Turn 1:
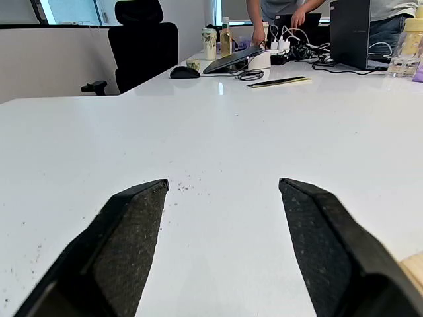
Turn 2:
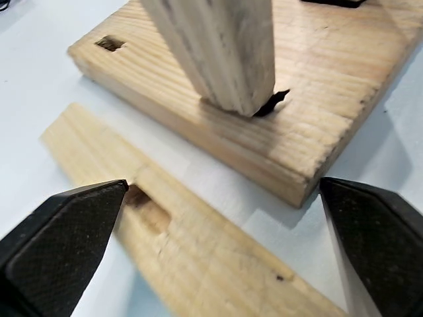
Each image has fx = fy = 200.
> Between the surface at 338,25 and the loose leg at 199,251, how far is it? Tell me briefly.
Around 13.3 centimeters, point to point.
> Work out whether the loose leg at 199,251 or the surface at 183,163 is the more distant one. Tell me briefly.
the surface at 183,163
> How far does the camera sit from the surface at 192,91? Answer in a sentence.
Its depth is about 11.3 centimeters.
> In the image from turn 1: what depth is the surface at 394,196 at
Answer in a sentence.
It's about 20.2 centimeters away.
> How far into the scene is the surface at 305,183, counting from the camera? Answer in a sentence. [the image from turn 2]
Its depth is about 7.6 centimeters.
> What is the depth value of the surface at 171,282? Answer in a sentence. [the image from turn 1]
I'd say 13.3 centimeters.
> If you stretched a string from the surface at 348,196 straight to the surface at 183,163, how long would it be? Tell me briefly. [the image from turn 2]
Roughly 8.5 centimeters.
